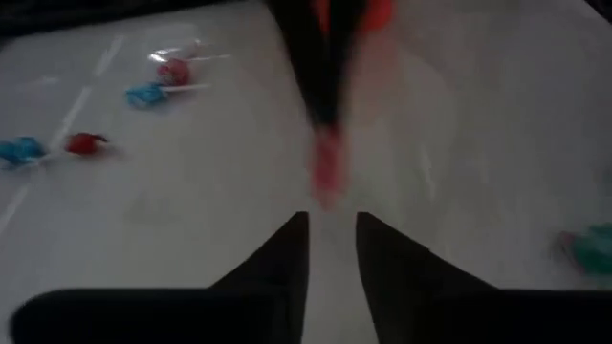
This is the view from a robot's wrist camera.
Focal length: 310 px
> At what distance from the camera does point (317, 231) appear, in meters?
0.199 m
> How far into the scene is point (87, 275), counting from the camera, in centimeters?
20.8 cm
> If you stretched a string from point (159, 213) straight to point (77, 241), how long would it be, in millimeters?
63 mm
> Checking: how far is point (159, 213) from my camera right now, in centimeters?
22.8 cm
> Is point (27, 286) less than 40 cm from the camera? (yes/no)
yes
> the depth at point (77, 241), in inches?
8.9 in
